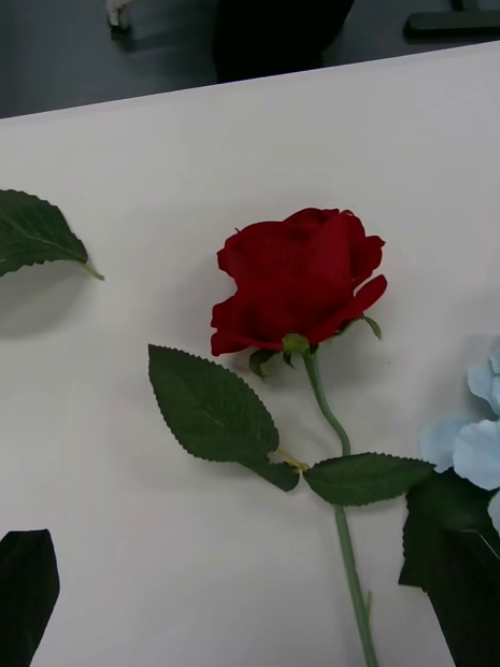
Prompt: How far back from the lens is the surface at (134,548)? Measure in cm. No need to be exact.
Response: 21

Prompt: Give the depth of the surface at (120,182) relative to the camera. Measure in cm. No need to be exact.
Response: 26

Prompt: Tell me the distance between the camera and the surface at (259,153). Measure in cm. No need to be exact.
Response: 27

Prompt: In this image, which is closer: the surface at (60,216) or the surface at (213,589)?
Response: surface at (213,589)

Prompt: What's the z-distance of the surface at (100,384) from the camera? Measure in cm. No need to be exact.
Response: 23

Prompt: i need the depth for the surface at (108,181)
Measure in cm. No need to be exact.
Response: 26

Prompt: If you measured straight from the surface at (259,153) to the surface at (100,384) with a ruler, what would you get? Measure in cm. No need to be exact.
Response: 17

